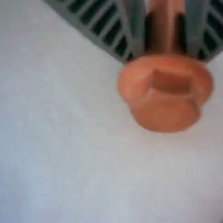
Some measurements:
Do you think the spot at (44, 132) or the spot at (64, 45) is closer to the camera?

It's the spot at (64, 45).

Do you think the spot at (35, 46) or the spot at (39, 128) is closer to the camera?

It's the spot at (35, 46).

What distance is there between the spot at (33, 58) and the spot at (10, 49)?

Looks like 1.2 cm.

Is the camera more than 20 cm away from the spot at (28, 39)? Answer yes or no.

no

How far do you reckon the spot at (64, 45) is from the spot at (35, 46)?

Close to 1.5 cm.

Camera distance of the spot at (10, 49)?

The depth is 10.6 cm.

